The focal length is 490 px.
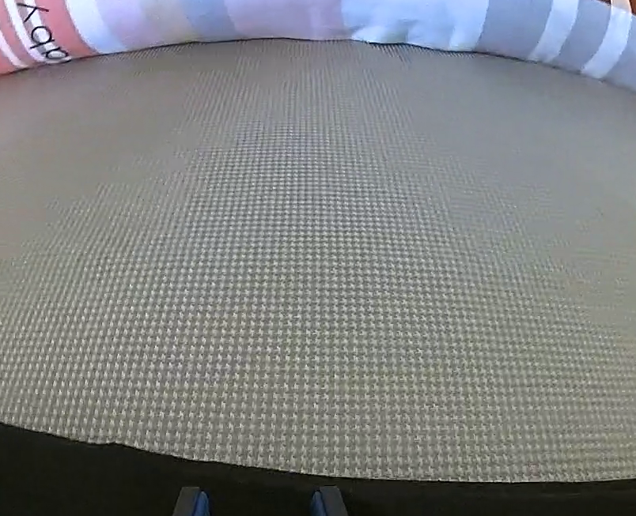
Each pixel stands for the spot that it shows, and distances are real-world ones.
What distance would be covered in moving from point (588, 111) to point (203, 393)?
0.342 m

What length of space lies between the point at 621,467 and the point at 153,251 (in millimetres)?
194

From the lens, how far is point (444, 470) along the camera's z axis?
0.131m

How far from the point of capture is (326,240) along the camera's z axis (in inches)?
7.72

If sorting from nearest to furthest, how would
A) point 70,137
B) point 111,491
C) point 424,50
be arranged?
point 111,491, point 70,137, point 424,50

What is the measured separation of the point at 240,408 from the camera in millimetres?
142

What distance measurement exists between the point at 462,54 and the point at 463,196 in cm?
20.2

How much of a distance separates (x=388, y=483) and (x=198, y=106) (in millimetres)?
234

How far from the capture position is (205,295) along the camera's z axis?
174 mm

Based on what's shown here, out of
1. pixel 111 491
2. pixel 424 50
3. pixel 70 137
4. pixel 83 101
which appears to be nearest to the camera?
pixel 111 491

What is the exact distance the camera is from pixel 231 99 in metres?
0.283

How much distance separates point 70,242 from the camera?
19.3 cm

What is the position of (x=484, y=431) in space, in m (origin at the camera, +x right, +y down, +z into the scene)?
(0.054, 0.052, 0.141)

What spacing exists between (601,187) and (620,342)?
0.116 metres

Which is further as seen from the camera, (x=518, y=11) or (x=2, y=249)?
(x=518, y=11)

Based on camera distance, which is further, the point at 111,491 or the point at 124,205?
the point at 124,205

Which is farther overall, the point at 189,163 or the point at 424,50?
the point at 424,50

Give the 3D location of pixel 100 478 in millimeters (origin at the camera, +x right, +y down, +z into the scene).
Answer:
(-62, 61, 119)

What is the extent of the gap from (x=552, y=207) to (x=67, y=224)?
23.2cm

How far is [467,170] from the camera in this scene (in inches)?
9.46

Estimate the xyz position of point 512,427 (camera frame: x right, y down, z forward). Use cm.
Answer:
(6.5, 5.1, 14.2)

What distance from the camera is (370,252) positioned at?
0.633ft

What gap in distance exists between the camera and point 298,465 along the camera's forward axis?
0.130m
